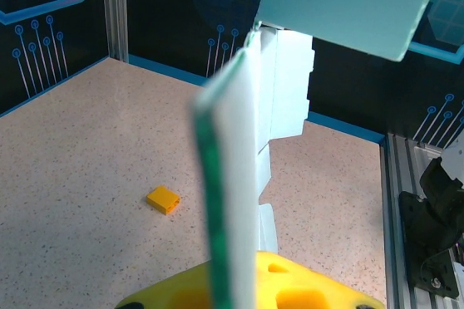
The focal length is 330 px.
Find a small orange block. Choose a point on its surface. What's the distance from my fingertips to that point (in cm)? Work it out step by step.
Where the fingertips would meet: at (248, 269), depth ~ 9.3 cm
Small orange block: at (162, 199), depth ~ 48.7 cm
Ahead = object depth - fingertip depth = 48.7 - 9.3 = 39.4 cm
Right of the fingertips ~ -12.4 cm
Down from the fingertips ~ 4.0 cm
Straight-line distance = sqrt(ahead**2 + right**2 + down**2) = sqrt(39.4**2 + (-12.4)**2 + 4.0**2) = 41.5 cm
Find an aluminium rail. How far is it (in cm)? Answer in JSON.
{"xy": [395, 227], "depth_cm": 54.2}
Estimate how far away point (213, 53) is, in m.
0.807
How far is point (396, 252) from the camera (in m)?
0.503
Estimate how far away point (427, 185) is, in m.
0.474
